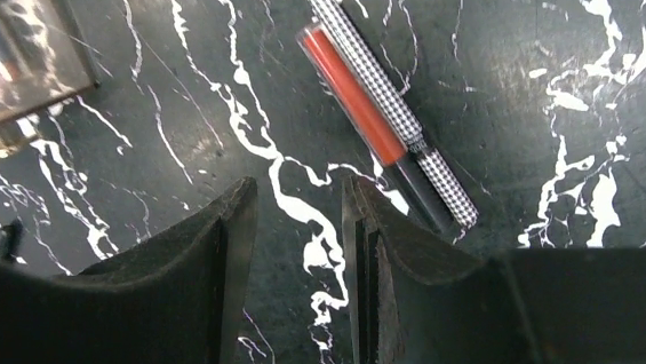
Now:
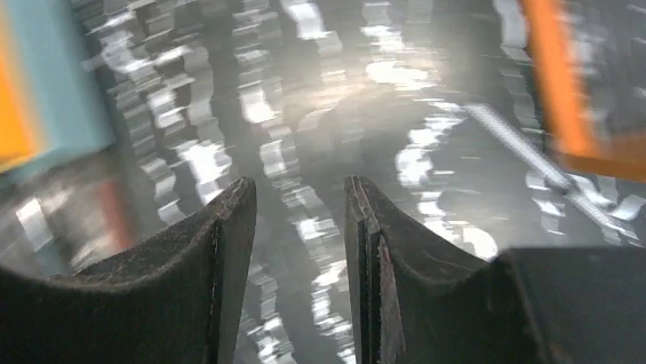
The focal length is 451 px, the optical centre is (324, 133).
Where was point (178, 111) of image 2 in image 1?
out of view
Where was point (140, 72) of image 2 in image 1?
out of view
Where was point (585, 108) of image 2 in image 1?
out of view
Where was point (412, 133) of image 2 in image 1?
out of view
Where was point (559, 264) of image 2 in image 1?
on the gripper
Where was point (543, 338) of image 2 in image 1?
on the gripper
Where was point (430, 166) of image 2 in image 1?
out of view
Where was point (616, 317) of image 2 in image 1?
on the gripper
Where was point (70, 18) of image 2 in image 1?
out of view
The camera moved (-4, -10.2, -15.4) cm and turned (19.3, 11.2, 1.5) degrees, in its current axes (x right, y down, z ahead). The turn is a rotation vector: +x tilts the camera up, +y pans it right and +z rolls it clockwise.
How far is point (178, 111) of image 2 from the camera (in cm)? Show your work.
In image 1: out of view, so can't triangulate
Estimated depth ≈ 34.8 cm
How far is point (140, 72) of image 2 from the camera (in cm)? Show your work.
In image 1: out of view, so can't triangulate
Estimated depth ≈ 35.0 cm
